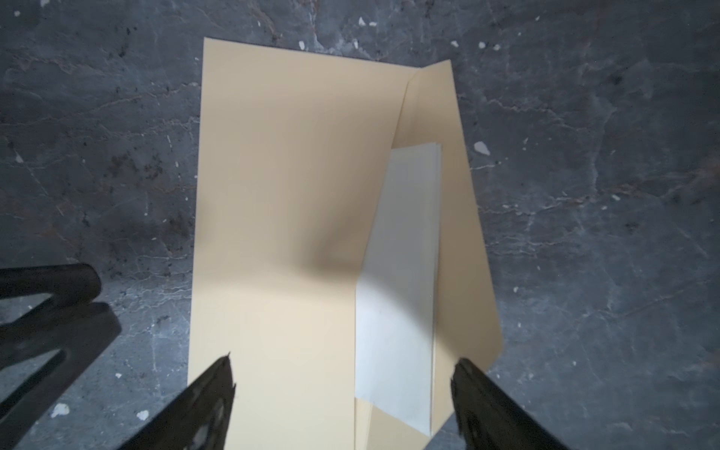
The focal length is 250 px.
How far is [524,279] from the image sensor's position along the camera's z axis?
0.139 meters

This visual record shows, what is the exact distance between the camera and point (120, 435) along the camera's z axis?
0.157 meters

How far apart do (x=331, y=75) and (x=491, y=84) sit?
0.268 feet

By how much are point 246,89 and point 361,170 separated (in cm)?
7.1

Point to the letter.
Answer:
(401,272)

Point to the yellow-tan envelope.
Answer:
(280, 195)

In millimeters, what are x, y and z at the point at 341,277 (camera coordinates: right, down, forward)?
(-2, 27, 141)

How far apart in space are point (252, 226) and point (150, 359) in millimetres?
100

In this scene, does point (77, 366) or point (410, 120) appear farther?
point (410, 120)

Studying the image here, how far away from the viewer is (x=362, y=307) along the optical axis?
14.1cm

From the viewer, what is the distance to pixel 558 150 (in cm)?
13.1

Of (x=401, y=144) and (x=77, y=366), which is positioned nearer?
(x=77, y=366)

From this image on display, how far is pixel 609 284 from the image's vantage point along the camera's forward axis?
0.453ft

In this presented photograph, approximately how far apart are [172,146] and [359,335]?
14.1cm

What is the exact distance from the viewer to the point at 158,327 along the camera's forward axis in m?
0.147

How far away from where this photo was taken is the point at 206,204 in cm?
13.8

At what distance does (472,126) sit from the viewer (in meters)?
0.130

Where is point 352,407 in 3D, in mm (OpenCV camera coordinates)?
(5, 101, 150)

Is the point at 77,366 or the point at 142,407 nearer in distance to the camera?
the point at 77,366
